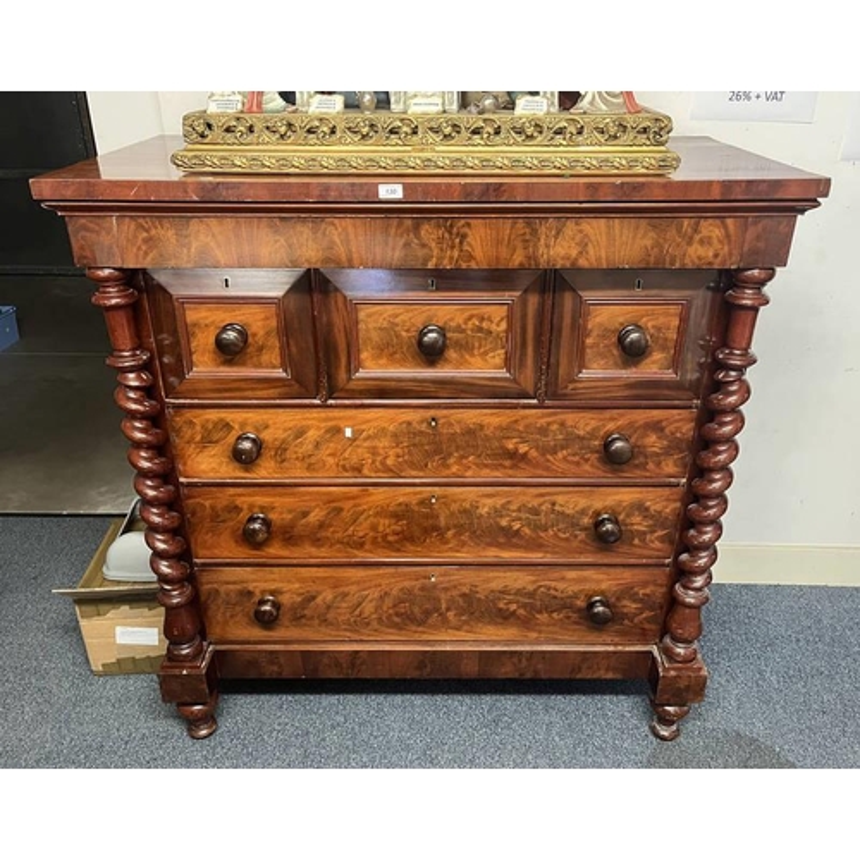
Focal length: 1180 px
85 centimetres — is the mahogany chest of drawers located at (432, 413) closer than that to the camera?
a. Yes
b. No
b
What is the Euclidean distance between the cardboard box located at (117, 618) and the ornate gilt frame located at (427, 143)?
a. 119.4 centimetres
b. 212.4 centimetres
a
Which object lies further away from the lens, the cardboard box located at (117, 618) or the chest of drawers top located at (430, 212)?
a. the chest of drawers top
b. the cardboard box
b
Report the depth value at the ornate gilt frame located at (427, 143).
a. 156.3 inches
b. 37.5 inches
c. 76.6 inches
c
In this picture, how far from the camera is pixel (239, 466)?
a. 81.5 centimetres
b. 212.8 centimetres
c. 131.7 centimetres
b
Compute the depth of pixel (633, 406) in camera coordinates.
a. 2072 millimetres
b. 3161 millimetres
a
